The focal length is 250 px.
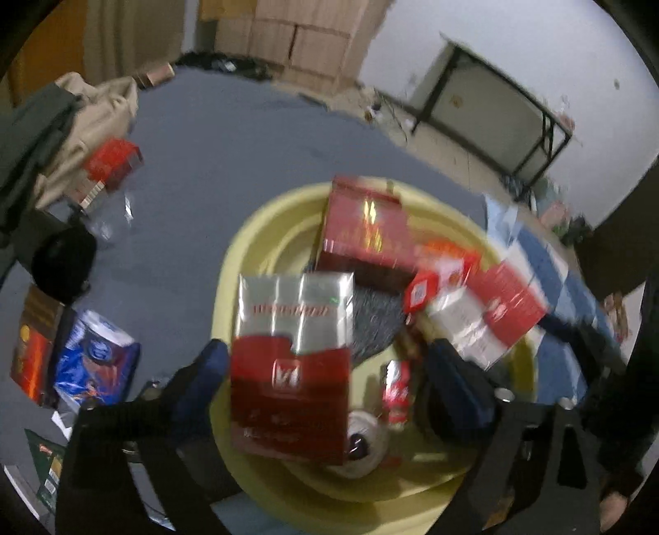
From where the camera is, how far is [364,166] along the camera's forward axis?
0.897ft

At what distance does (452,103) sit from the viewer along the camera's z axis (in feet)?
4.868

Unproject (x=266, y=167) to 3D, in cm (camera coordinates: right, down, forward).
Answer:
(-6.3, -10.3, 23.7)

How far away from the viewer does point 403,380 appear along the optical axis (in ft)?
0.527

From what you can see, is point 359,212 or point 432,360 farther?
point 359,212

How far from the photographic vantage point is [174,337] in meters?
0.146

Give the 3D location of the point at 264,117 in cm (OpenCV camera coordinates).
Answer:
(-8.2, -19.2, 27.4)

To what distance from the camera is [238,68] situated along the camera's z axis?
3.758ft

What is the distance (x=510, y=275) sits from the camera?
151mm

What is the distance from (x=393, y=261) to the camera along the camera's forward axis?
134 millimetres

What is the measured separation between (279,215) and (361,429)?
155 millimetres

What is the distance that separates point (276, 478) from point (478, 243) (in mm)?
249

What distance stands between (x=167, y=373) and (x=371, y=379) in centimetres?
14.2

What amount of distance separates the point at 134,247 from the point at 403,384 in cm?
23.4

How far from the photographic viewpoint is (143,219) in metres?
0.176

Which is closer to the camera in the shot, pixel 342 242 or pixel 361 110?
pixel 342 242

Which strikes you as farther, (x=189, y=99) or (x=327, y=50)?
(x=327, y=50)
